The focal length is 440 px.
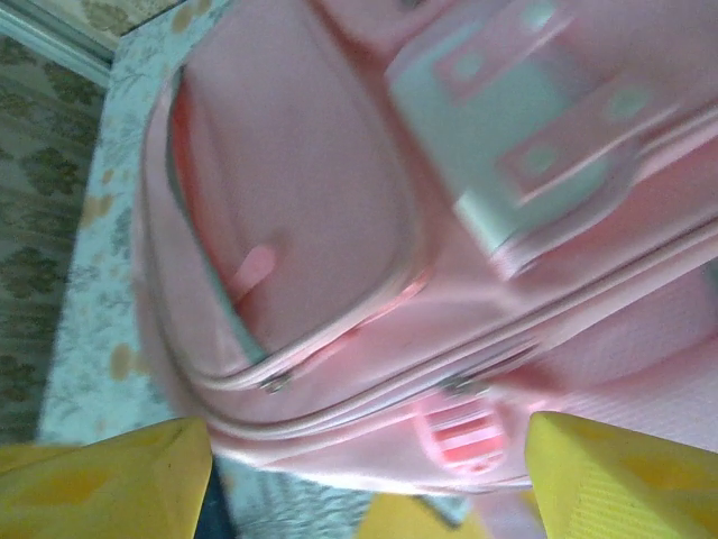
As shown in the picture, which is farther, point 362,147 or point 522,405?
point 362,147

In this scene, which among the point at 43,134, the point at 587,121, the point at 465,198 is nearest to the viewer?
the point at 587,121

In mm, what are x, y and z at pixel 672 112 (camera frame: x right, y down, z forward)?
(100, -50, 139)

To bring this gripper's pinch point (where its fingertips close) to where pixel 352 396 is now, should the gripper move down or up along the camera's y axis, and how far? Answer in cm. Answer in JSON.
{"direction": "down", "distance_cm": 2.0}

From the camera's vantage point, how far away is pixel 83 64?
0.619m

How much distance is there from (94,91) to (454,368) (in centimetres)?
71.5

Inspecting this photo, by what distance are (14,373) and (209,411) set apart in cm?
49.2

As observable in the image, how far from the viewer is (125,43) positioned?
59.0cm

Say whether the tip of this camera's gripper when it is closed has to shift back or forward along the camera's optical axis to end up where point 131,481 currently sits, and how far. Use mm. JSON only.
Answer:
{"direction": "back", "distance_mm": 28}

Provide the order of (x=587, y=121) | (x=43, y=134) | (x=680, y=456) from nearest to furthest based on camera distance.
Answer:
(x=680, y=456) < (x=587, y=121) < (x=43, y=134)

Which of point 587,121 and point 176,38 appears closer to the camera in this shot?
point 587,121

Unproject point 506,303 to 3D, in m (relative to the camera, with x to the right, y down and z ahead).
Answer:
(0.054, 0.013, 0.164)

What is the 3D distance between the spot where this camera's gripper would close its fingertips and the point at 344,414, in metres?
0.103

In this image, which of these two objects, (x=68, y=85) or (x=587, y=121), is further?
(x=68, y=85)

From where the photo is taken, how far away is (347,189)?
0.203m

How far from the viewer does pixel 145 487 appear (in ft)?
0.223

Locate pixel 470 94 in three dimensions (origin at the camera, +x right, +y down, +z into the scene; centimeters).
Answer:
(4.5, -7.3, 18.3)

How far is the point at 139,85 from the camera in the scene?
54.4 cm

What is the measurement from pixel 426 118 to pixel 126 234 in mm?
422

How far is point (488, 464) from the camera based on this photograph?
182mm

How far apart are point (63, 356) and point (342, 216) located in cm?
48.6

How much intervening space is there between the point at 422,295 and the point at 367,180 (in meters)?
0.059

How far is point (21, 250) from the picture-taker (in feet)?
1.856

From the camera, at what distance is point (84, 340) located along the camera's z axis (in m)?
0.496

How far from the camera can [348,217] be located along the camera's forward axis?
19.9 centimetres

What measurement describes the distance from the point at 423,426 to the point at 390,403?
0.018m

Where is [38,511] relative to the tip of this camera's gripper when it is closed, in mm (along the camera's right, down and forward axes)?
(-45, -3, -35)
